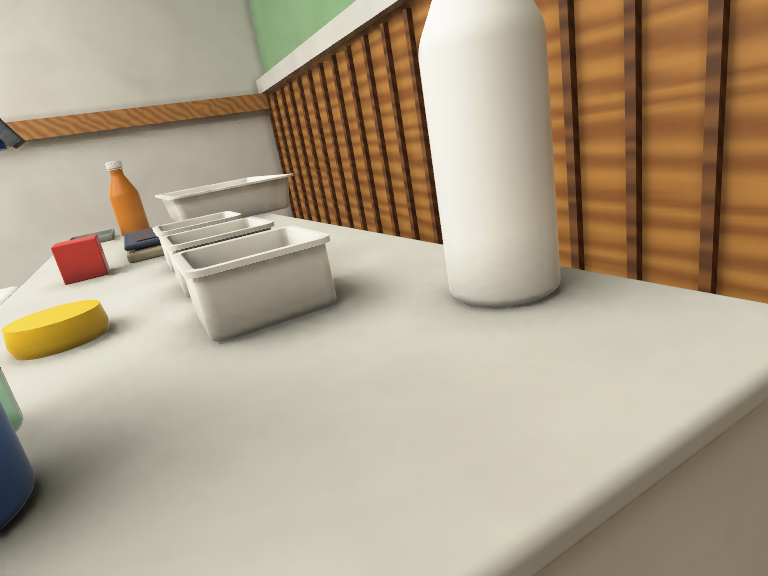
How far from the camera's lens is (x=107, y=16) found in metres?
2.13

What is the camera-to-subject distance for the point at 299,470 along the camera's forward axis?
165 mm

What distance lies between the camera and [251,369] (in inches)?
9.94

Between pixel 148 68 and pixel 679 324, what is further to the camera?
pixel 148 68

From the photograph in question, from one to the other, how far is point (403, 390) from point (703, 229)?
766 mm

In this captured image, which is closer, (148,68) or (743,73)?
(743,73)

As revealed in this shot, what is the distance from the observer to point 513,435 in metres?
0.16

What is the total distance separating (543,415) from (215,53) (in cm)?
269.3

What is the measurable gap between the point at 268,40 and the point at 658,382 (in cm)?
257.7

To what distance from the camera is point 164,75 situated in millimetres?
2285

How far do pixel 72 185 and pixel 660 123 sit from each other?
2402 millimetres

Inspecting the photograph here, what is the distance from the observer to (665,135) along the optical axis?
782 millimetres

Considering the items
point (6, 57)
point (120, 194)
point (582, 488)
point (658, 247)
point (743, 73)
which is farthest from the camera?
point (6, 57)

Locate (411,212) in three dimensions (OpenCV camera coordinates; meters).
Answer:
(0.091, -0.249, 1.533)

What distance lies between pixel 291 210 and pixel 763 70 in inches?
90.55

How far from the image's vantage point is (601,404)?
17.1cm

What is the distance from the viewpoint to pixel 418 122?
135.3 cm

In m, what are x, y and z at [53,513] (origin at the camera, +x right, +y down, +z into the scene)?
(-0.118, 0.080, 0.165)

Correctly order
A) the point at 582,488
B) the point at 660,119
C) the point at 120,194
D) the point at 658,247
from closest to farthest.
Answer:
the point at 582,488 → the point at 660,119 → the point at 658,247 → the point at 120,194

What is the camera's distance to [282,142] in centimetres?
252.1

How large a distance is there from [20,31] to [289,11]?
3.814 ft

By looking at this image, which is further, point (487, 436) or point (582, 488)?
point (487, 436)

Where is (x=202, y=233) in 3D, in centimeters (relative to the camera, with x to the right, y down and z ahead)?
(-19.2, -5.8, 49.2)
